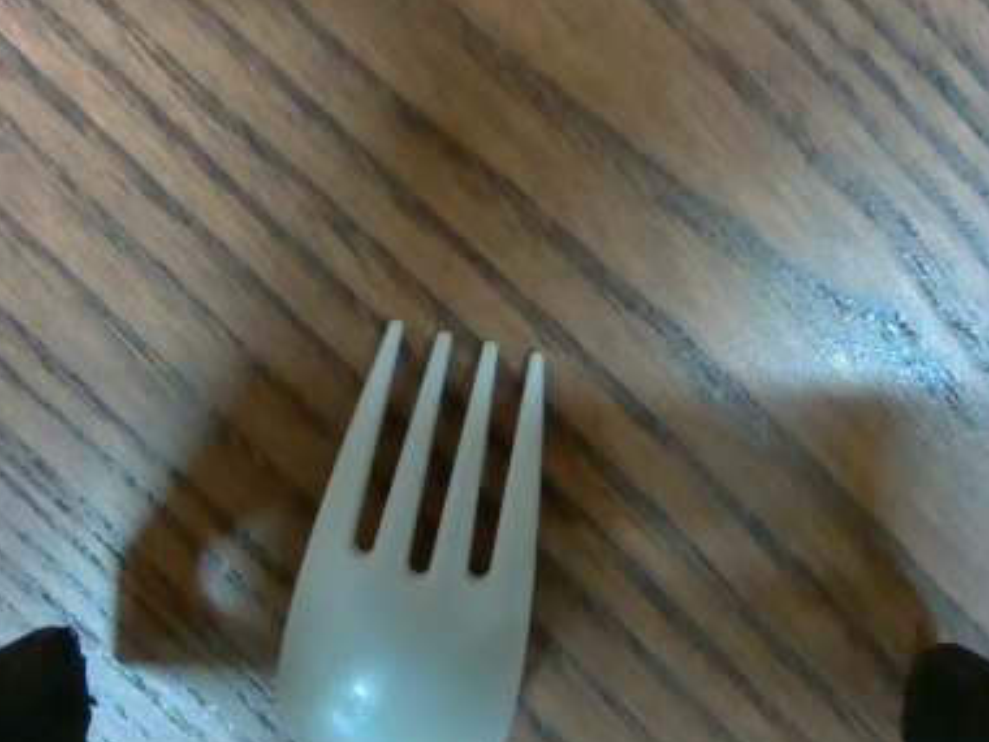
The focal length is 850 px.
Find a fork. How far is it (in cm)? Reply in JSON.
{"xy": [404, 636], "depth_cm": 9.4}
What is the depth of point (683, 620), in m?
0.098
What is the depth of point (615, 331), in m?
0.091
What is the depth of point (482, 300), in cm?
9.2
